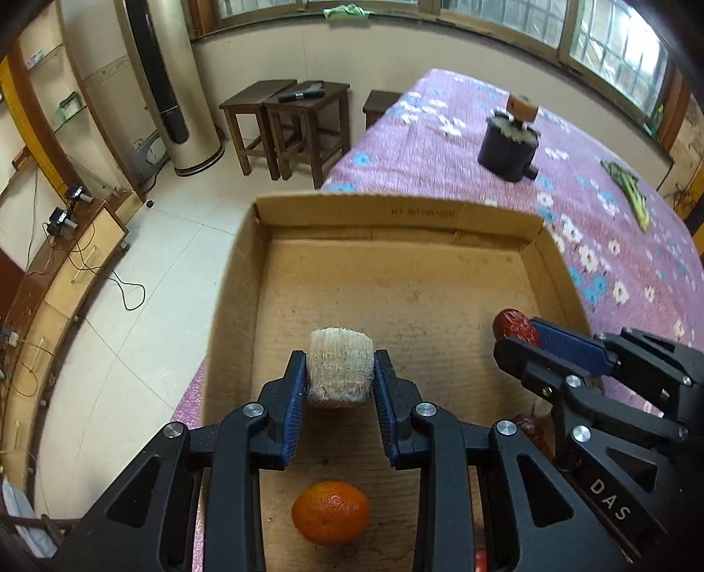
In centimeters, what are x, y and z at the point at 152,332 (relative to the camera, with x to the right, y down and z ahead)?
(-80.0, 19.0, 95.8)

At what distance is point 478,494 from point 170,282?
130.5 centimetres

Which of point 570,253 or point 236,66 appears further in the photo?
point 236,66

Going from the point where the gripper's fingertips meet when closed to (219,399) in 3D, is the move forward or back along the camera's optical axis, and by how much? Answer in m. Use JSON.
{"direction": "back", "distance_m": 0.032}

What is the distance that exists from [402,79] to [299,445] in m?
1.360

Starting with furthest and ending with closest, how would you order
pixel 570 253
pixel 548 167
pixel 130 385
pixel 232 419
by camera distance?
pixel 130 385 → pixel 548 167 → pixel 570 253 → pixel 232 419

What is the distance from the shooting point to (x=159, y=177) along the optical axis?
1.513m

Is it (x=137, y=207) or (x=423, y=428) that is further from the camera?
(x=137, y=207)

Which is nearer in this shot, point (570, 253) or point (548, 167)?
point (570, 253)

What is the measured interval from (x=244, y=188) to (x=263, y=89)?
22.14 inches

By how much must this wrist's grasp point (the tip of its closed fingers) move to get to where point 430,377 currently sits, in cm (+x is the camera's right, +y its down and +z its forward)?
(4.9, 1.2, 0.1)

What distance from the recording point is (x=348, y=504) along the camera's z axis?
8.2 cm

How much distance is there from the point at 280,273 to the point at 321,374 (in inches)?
3.03

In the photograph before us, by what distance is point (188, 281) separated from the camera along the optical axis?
3.528 feet

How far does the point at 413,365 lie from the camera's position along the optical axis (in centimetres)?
13.5

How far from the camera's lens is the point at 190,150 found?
1.356 m

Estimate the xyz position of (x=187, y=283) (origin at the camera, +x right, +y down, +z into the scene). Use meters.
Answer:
(-0.671, -0.024, 1.073)

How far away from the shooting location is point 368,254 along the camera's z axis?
168 millimetres

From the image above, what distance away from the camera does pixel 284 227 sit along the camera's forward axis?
0.535 ft

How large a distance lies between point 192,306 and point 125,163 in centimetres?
121.9

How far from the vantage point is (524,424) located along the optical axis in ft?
0.341

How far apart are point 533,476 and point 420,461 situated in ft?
0.113

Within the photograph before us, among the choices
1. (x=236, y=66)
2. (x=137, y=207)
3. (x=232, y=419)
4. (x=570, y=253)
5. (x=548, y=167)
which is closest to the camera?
(x=232, y=419)

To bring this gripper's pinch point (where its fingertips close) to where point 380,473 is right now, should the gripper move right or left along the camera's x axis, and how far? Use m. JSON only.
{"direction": "right", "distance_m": 0.020}

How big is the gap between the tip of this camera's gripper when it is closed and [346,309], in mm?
30

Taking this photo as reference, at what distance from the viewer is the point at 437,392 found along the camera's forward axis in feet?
0.420

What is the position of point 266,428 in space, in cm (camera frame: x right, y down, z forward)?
(-2.2, 4.2, 7.3)
